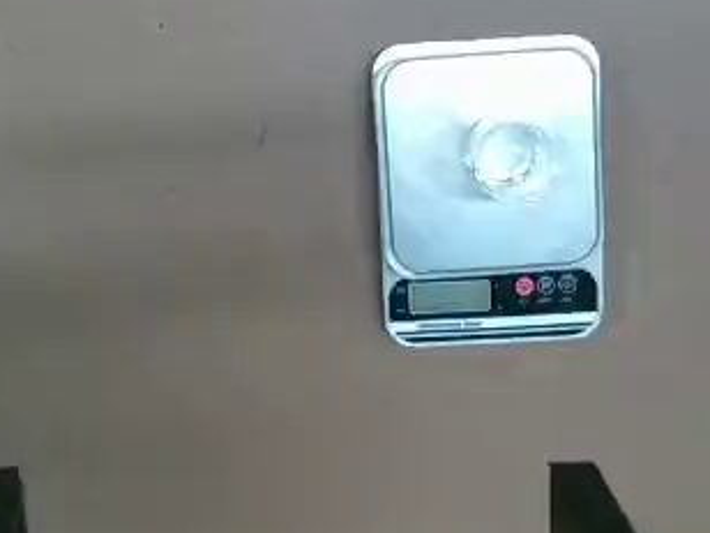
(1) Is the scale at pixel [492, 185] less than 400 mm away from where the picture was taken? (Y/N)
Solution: N
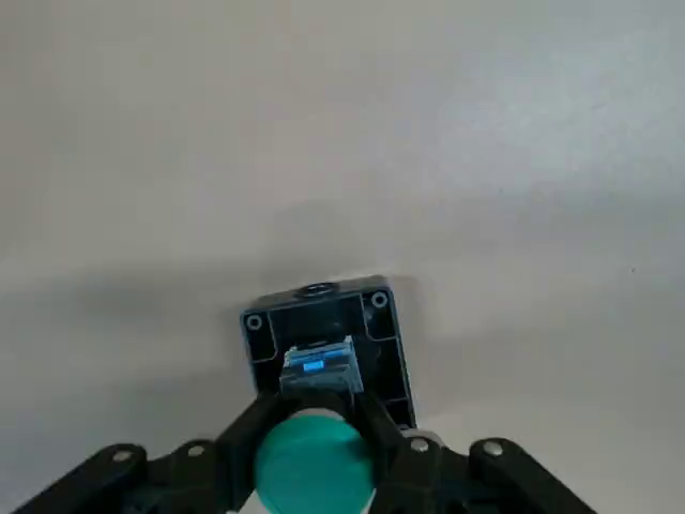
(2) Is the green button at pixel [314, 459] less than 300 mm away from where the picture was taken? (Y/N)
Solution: Y
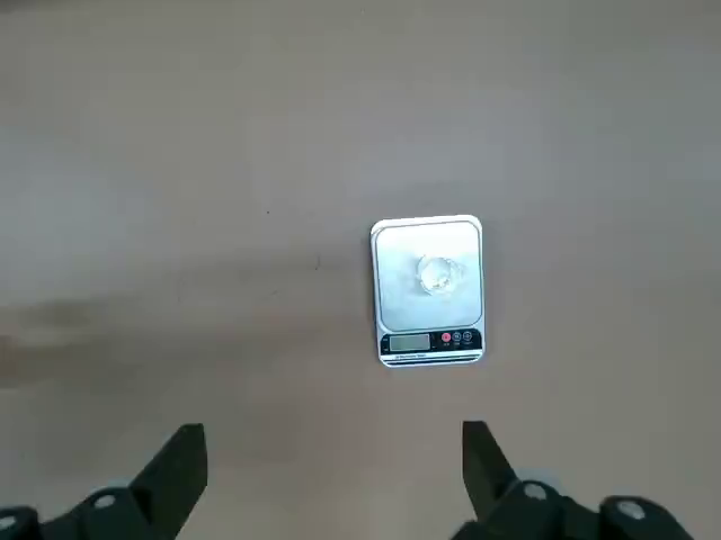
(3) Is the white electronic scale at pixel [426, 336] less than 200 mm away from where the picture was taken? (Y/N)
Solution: N
